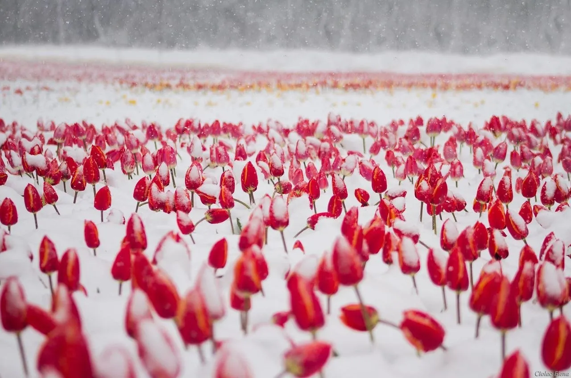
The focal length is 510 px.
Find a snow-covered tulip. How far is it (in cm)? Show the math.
Location: (505, 310)
Edges: (502, 359), (505, 277)
Span in the image = sqrt((505 - 502)^2 + (359 - 277)^2) = 82 px
Real span ≈ 10.1 cm
Distance = focal length * real span / span in the image = 510 * 10.1 / 82 = 62.8 cm
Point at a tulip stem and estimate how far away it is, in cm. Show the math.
Location: (365, 314)
Edges: (355, 285), (374, 342)
Span in the image = sqrt((374 - 355)^2 + (342 - 285)^2) = 60 px
Real span ≈ 8.1 cm
Distance = focal length * real span / span in the image = 510 * 8.1 / 60 = 68.8 cm
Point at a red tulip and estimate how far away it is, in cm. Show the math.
Location: (122, 266)
Edges: (118, 294), (125, 245)
Span in the image = sqrt((125 - 118)^2 + (294 - 245)^2) = 49 px
Real span ≈ 7.8 cm
Distance = focal length * real span / span in the image = 510 * 7.8 / 49 = 81.2 cm
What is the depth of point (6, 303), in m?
0.591
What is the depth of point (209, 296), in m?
0.593
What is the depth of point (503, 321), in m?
0.624
